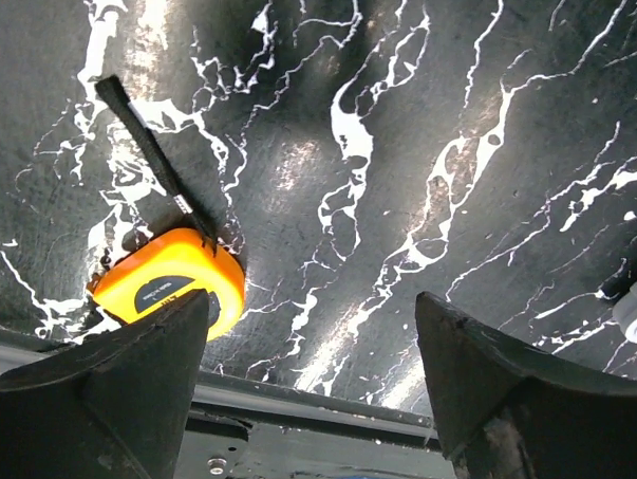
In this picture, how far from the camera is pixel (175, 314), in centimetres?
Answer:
11 cm, roughly.
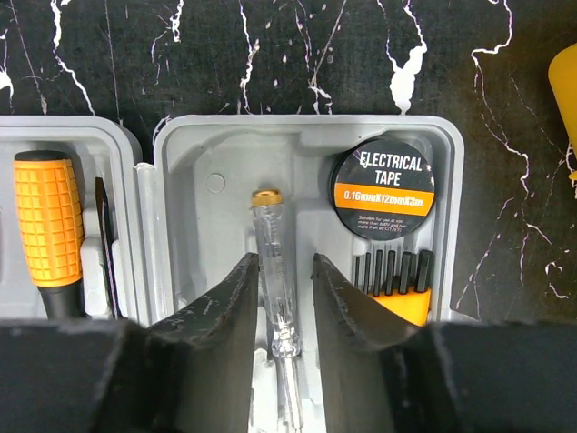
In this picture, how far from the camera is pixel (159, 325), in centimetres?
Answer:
8 cm, roughly.
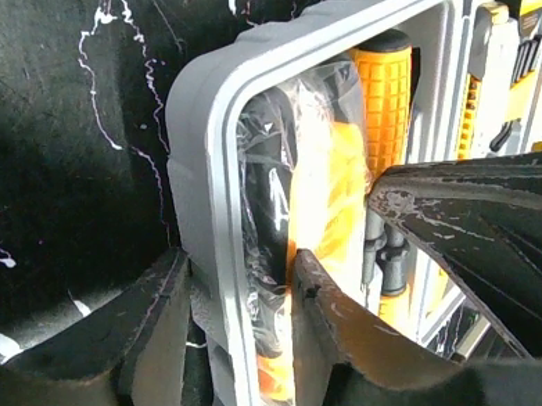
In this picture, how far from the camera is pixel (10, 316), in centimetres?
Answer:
12 cm, roughly.
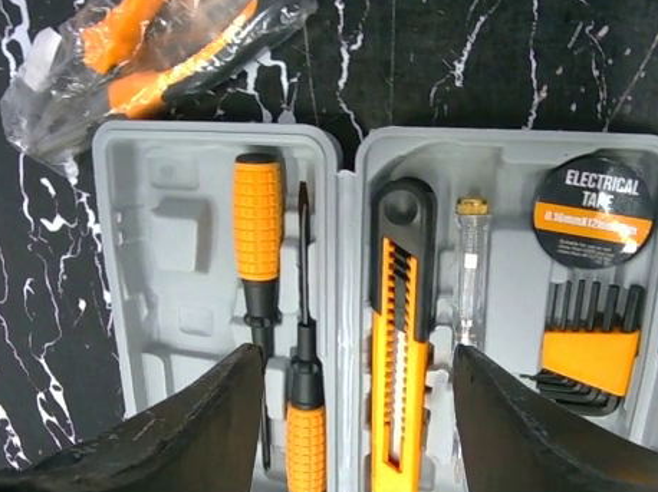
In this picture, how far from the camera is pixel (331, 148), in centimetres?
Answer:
23 cm, roughly.
